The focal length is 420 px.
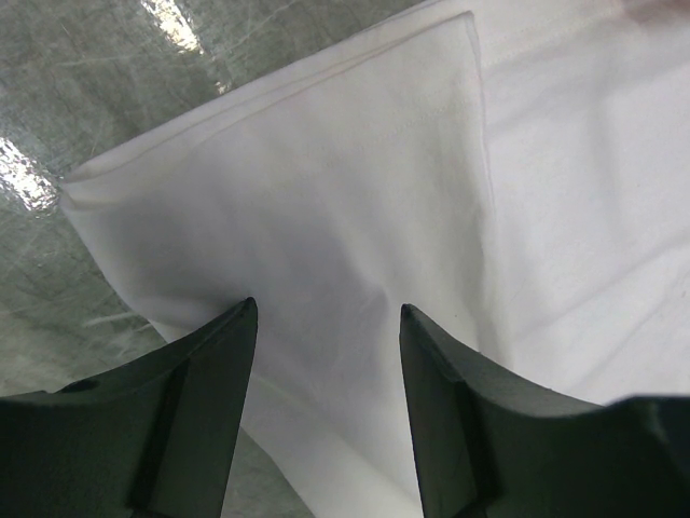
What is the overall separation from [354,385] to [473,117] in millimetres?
120

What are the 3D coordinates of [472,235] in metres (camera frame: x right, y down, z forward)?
(0.055, -0.011, 0.179)

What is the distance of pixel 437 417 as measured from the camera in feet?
0.295

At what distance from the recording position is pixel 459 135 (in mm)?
160

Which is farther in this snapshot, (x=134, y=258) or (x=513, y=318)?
(x=513, y=318)

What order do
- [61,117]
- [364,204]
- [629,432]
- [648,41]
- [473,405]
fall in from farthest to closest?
[648,41], [364,204], [61,117], [473,405], [629,432]

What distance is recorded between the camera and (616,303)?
0.764 feet

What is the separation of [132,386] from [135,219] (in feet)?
0.228

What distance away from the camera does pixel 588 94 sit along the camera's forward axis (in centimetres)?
17.5

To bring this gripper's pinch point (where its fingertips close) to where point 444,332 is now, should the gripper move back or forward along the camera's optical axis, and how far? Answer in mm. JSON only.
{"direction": "back", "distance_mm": 35}

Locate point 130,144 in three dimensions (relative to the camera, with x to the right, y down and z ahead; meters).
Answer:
(-0.062, -0.034, 0.122)

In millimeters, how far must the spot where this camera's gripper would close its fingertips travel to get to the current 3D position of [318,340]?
23

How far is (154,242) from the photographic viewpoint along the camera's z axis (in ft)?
0.432

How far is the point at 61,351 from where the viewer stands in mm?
134

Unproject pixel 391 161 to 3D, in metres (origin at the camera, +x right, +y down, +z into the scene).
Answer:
(0.018, -0.036, 0.153)

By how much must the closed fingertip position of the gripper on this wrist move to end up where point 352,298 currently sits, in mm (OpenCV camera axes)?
(9, -3, 17)

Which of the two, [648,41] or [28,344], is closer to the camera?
[28,344]

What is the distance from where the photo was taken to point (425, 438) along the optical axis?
0.104m

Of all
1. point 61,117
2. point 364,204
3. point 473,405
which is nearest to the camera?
point 473,405

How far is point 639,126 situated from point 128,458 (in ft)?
0.763

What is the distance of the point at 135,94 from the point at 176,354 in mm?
75

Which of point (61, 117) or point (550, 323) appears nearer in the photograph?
point (61, 117)

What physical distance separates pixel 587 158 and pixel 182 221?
172mm

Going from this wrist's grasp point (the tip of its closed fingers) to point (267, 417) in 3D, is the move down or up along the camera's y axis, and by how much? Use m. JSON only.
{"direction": "down", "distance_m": 0.046}

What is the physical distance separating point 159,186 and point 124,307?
0.042 metres

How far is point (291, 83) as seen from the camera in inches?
5.20

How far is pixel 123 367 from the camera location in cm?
8.7
